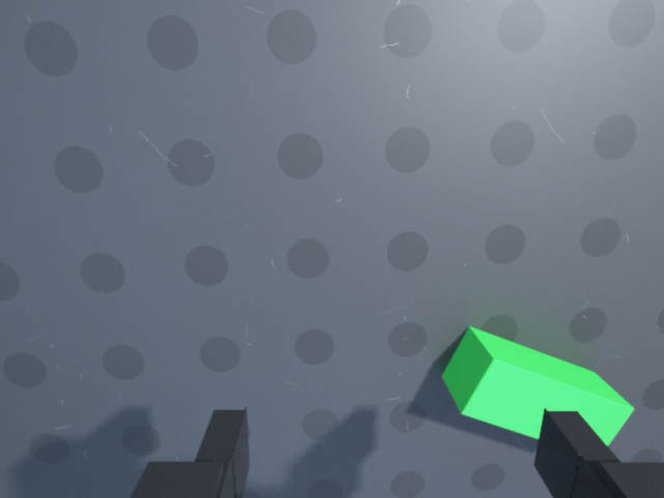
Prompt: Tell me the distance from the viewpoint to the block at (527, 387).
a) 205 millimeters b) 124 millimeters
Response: a) 205 millimeters

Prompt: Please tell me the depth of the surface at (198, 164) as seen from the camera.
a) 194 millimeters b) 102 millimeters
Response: a) 194 millimeters

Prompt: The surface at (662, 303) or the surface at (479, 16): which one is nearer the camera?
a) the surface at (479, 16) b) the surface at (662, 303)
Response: a) the surface at (479, 16)

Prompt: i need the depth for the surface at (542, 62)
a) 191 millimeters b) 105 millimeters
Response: a) 191 millimeters

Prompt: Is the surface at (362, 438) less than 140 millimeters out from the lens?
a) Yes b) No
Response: b) No

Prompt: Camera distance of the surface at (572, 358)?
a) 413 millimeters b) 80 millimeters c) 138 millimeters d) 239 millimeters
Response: d) 239 millimeters

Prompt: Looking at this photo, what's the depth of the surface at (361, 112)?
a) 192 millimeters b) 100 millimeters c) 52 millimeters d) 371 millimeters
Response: a) 192 millimeters

